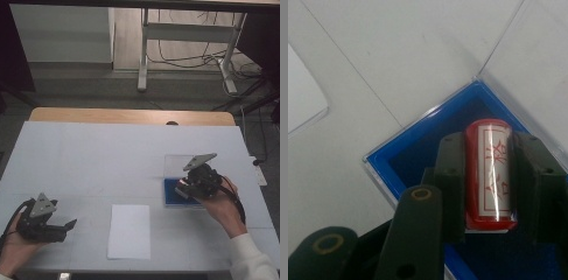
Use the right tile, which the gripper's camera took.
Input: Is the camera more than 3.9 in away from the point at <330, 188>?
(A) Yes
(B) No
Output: A
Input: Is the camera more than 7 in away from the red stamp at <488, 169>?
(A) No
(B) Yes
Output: A
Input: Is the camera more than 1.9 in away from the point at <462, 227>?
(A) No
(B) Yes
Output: B
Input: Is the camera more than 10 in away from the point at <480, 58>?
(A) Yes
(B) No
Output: B
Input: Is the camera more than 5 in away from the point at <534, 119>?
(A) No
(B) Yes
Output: B
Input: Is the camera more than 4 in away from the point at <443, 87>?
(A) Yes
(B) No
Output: A
